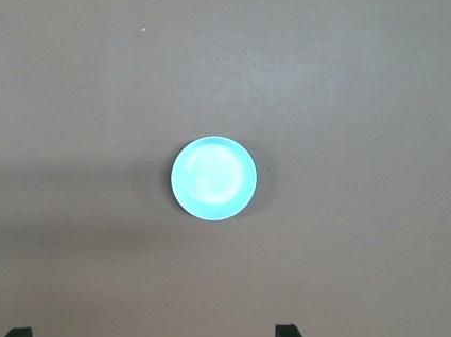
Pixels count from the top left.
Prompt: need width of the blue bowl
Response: 12.6 cm

